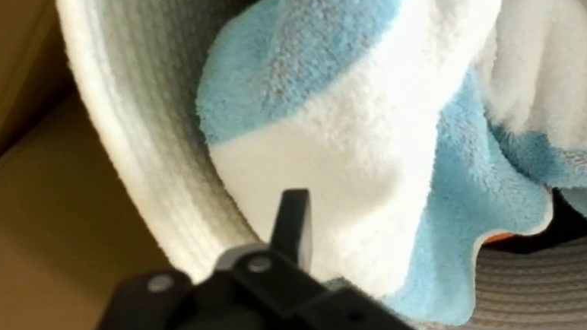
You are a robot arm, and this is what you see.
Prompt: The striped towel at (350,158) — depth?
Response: 0.185 meters

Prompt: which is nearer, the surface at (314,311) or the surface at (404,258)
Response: the surface at (314,311)

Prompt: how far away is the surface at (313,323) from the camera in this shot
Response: 0.091 meters

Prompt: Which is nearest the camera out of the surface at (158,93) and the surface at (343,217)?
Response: the surface at (343,217)

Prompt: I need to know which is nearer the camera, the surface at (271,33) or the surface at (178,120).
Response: the surface at (271,33)

